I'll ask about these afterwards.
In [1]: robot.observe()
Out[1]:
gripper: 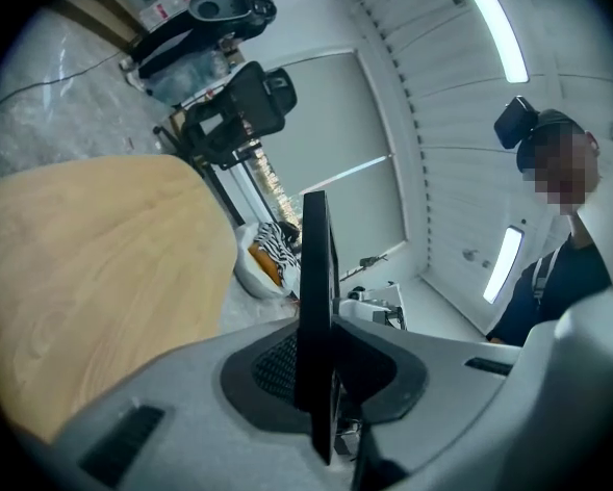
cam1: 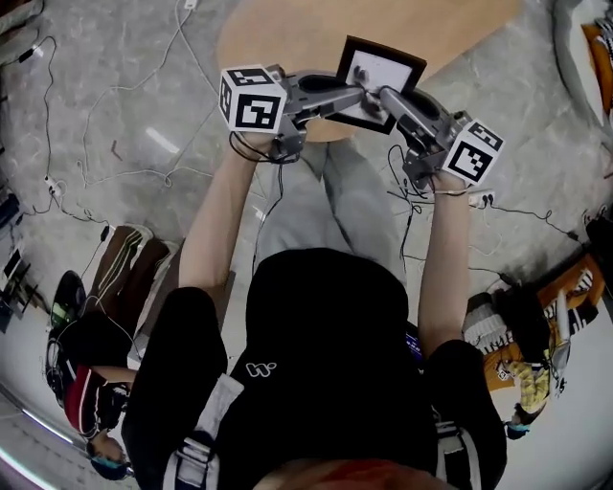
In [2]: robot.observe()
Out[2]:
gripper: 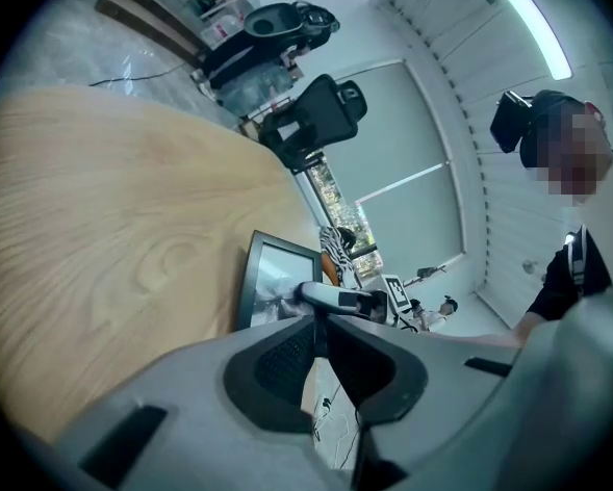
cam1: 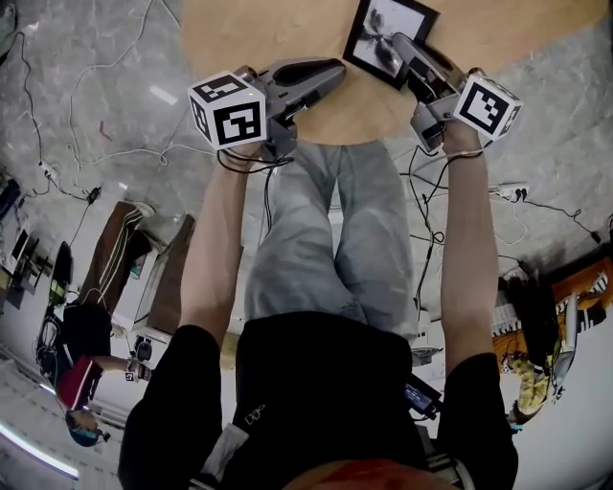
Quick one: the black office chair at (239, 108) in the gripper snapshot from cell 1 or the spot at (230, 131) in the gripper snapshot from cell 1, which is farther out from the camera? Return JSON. {"estimate": "spot at (230, 131) in the gripper snapshot from cell 1"}
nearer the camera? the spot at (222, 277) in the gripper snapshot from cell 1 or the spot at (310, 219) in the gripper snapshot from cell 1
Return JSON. {"estimate": "spot at (310, 219) in the gripper snapshot from cell 1"}
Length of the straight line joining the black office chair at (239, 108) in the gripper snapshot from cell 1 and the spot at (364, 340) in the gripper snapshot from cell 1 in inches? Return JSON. {"estimate_in": 40.0}
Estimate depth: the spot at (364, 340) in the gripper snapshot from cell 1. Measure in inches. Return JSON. {"estimate_in": 2.8}
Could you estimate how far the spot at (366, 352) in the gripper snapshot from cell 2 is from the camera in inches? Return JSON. {"estimate_in": 2.6}
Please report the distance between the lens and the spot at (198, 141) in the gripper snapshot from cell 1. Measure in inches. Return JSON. {"estimate_in": 27.6}
